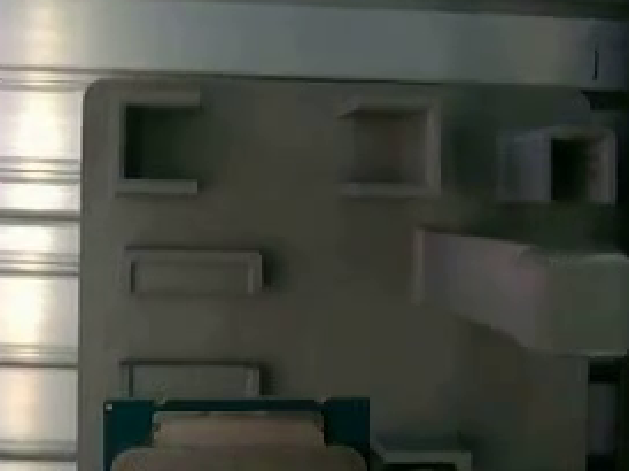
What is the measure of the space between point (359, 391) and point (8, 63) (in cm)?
20.3

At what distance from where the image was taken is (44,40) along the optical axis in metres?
0.37

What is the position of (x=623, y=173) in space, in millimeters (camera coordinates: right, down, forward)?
(131, -27, 412)

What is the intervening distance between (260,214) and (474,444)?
0.13 metres

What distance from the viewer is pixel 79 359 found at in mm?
374

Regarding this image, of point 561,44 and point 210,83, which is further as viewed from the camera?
point 561,44

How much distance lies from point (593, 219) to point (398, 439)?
126 mm

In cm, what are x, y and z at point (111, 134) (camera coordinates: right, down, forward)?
(-7.7, -3.8, 33.6)

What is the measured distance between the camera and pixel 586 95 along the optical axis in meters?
0.41

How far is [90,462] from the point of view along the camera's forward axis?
0.38m

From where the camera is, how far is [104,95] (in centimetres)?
36.7

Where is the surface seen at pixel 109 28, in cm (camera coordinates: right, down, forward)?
(-8.7, -8.8, 37.5)

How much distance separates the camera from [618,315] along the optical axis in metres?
0.26

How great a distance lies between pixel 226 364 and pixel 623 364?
0.553 ft

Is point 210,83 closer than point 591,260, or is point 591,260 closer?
point 591,260

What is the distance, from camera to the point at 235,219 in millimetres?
381

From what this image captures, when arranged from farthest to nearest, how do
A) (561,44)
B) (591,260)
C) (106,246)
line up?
(561,44) > (106,246) > (591,260)

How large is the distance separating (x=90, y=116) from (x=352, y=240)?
12.1cm

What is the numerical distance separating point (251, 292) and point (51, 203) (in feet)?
0.30

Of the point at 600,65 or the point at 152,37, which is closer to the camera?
the point at 152,37

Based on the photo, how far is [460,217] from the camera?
398 mm

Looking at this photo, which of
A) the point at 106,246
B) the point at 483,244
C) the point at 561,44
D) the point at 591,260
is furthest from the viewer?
the point at 561,44

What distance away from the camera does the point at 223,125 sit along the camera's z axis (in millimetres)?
379
